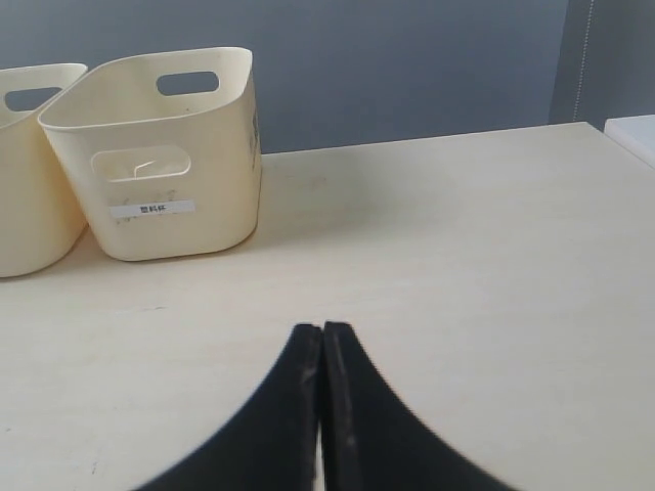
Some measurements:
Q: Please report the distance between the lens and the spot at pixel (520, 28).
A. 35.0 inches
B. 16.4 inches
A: A
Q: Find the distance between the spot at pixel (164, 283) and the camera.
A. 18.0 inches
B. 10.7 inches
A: A
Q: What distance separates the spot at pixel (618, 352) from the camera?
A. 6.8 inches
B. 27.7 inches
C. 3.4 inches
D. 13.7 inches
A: D
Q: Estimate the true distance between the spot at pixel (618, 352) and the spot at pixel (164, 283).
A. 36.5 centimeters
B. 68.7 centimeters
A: A
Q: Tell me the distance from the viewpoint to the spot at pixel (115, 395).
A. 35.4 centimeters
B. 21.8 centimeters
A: A
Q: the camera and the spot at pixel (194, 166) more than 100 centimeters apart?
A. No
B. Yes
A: A
